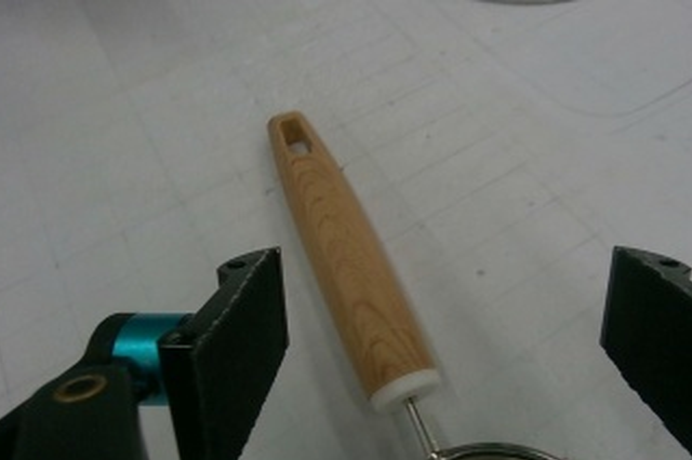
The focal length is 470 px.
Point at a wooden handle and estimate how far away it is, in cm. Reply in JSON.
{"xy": [362, 292], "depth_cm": 13.3}
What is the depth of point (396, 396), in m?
0.121
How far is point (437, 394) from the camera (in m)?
0.139
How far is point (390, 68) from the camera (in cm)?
21.3
